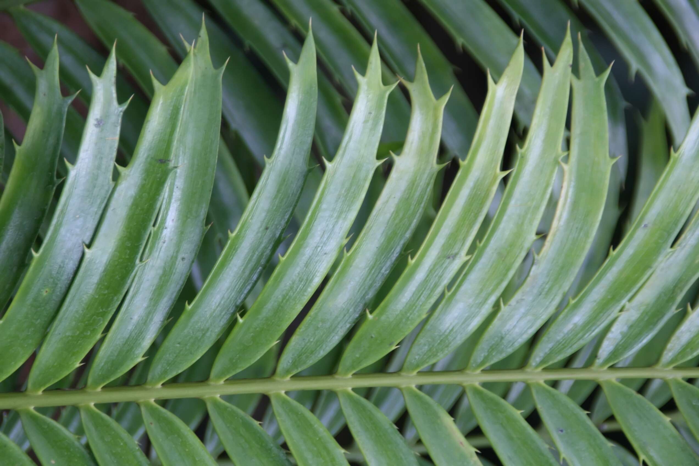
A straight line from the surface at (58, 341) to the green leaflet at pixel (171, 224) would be 2.4 in long.
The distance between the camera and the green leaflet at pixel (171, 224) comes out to 10.0 in.
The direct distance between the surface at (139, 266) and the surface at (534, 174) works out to 6.0 in.
